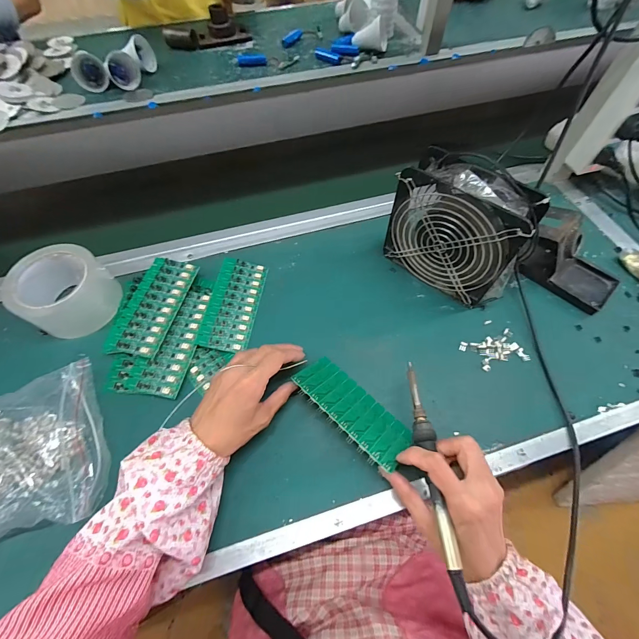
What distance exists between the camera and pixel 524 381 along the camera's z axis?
0.381m

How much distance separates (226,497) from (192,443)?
2.89 inches

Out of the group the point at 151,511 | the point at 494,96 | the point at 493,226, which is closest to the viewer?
the point at 151,511

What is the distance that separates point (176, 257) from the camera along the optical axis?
1.576ft

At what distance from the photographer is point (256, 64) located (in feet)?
2.548

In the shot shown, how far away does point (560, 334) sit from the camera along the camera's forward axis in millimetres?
407

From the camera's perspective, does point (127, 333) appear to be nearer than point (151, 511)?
No

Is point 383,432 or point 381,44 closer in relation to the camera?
point 383,432

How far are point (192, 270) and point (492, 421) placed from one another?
16.52 inches

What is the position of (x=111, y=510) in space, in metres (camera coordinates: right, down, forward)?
(-0.173, 0.159, 0.265)

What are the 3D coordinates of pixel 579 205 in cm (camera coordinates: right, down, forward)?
(42.6, -18.6, 52.2)

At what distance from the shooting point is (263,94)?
71.0 cm

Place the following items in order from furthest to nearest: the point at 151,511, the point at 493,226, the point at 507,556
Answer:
1. the point at 493,226
2. the point at 507,556
3. the point at 151,511

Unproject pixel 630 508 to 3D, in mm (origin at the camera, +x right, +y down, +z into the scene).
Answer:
(962, 585, 986)

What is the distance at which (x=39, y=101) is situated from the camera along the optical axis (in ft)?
2.267

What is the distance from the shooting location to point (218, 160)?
74.5 cm

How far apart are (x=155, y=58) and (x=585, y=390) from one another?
1.088 metres

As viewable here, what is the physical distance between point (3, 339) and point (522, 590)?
62.7 cm

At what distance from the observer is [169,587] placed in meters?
0.280

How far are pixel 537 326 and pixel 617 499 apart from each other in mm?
999

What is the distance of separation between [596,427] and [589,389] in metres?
0.045

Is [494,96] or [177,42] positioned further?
[177,42]

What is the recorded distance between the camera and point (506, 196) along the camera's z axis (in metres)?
0.335
